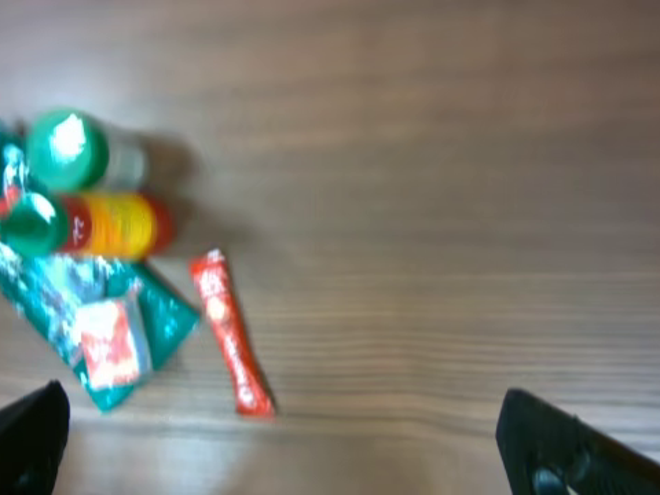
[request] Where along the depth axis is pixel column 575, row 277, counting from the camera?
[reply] Looks like 374 millimetres.
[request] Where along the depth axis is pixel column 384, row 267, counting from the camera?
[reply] Looks like 390 millimetres.
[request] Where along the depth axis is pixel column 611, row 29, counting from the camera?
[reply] Looks like 367 millimetres.
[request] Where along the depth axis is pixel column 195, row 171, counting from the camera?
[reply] Looks like 406 millimetres.
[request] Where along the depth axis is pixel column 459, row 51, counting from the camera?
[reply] Looks like 379 millimetres.
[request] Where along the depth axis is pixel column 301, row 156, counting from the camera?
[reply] Looks like 395 millimetres.
